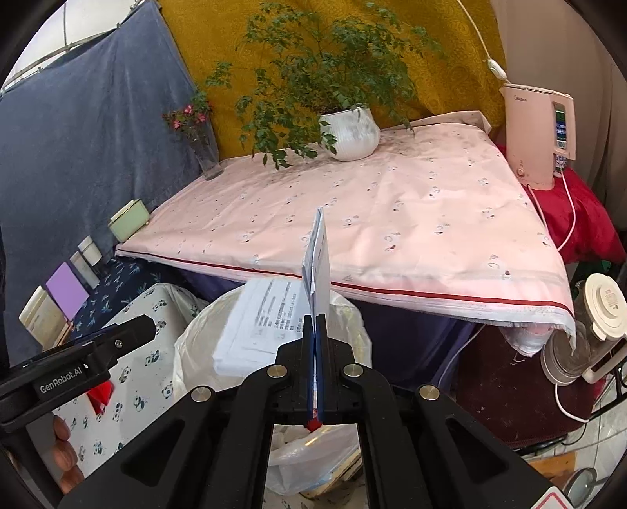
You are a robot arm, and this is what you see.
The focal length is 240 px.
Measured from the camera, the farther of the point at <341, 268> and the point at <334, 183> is the point at <334, 183>.
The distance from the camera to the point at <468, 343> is 44.1 centimeters.
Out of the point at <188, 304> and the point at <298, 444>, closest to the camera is the point at <298, 444>.
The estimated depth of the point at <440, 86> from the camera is 50.6 centimeters.
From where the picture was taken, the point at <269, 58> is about 60.2 centimeters away.
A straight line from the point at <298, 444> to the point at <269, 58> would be 97.0 centimeters long.
